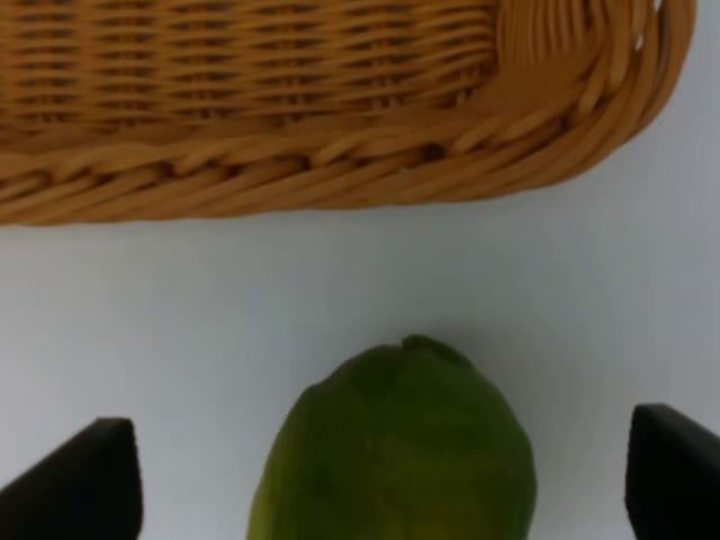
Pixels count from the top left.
How far forward of the tool tip is the light tan basket at (x=149, y=109), along the tool axis? No need to be exact.

Around 0.11 m forward.

gripper axis vs the light tan basket at (x=149, y=109): inside 0.05 m? Answer yes or no.

no

